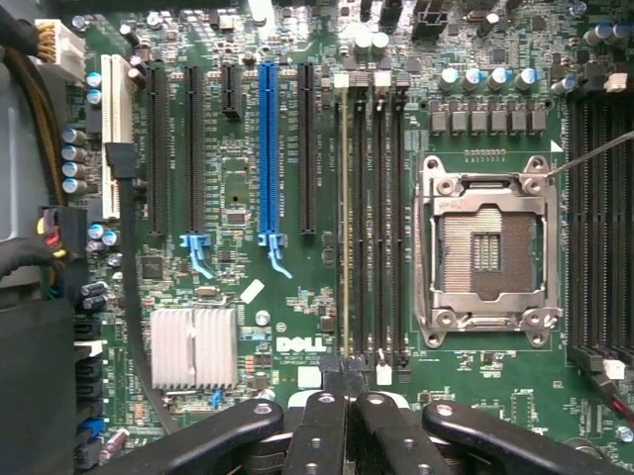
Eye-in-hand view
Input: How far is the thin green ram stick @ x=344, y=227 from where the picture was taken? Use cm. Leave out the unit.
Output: 17.8
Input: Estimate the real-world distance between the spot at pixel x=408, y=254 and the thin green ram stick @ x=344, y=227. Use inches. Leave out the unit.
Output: 2.0
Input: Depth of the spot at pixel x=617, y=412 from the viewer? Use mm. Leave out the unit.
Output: 187
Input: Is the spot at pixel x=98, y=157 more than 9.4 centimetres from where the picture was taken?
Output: yes
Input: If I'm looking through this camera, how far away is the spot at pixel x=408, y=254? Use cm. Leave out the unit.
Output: 21.0
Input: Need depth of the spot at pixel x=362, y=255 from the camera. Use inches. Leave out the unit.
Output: 8.2
